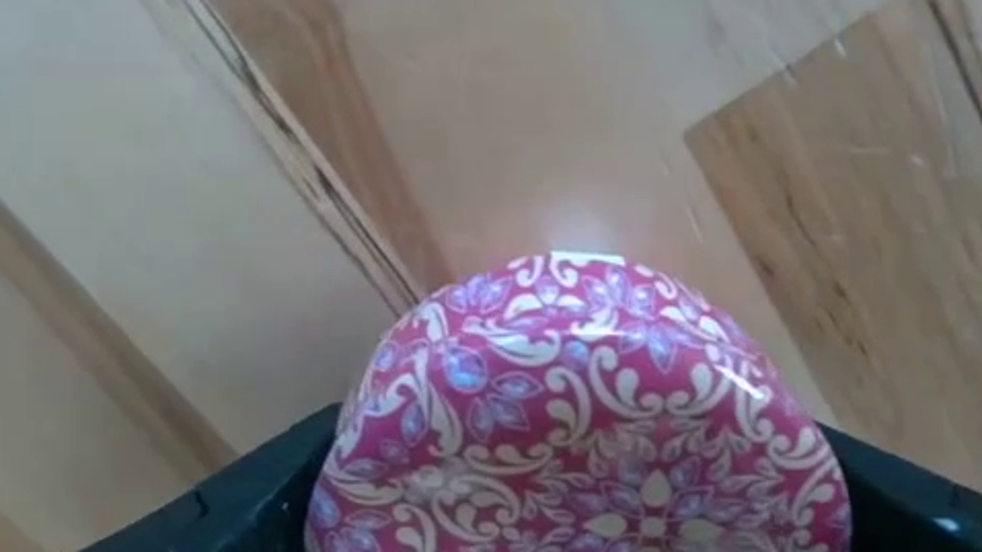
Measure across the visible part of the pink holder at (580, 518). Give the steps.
Physical size ~ 5.5 cm
Opposite edges: (325, 467), (837, 467)
Size in pixels = 837 - 325 = 512 px
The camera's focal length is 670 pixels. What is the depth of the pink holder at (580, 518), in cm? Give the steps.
Distance = focal length * physical size / size in pixels = 670 * 5.5 / 512 = 7.2 cm
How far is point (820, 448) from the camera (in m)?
0.07
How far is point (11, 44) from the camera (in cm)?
9.0
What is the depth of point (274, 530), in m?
0.07
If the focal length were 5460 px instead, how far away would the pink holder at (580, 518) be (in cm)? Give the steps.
Distance = focal length * physical size / size in pixels = 5460 * 5.5 / 512 = 58.7 cm
